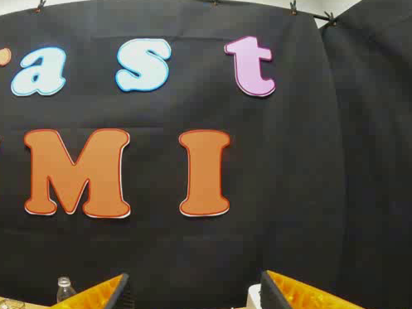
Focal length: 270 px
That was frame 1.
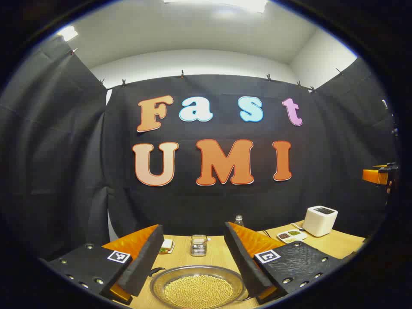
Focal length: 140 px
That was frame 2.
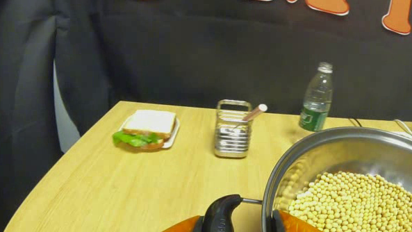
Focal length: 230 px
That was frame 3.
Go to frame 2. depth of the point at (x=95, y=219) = 58.6 centimeters
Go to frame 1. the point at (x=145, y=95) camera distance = 87.9 centimeters
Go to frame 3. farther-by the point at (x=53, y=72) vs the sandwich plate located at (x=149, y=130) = 19.9 centimeters
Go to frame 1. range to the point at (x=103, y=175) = 81.4 centimeters
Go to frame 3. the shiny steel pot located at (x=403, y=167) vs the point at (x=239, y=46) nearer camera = the shiny steel pot located at (x=403, y=167)
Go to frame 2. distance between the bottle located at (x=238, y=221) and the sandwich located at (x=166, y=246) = 38.6 centimeters
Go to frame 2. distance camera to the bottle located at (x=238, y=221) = 57.5 centimeters
